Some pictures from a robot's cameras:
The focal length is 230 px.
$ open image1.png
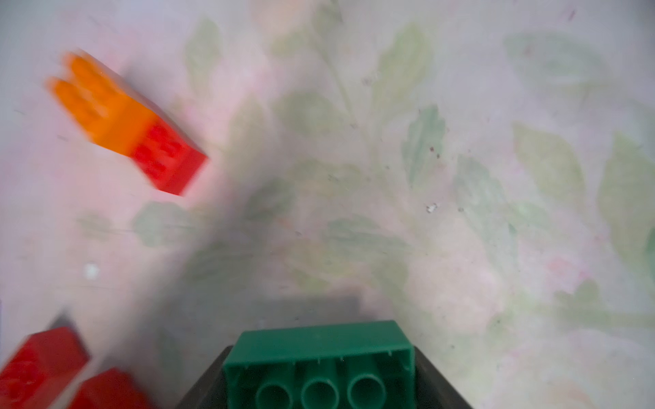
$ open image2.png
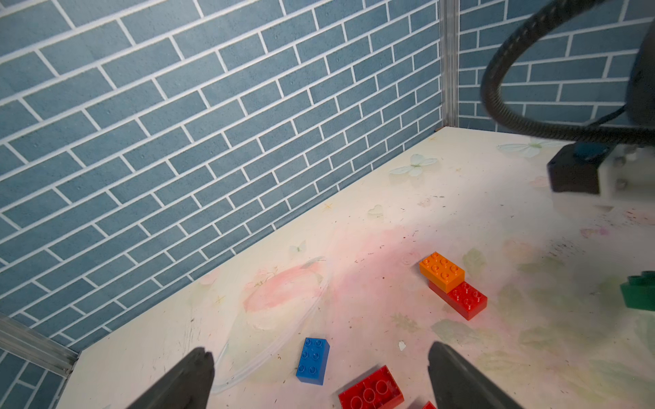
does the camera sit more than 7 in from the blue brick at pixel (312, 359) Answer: Yes.
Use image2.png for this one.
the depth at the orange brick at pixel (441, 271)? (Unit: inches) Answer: 12.0 in.
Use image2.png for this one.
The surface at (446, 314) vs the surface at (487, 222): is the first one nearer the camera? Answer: Yes.
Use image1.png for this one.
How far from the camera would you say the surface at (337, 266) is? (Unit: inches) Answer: 4.8 in.
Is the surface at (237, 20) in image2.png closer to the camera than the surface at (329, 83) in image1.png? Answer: No.
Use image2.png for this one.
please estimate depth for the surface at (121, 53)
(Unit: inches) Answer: 15.1 in.
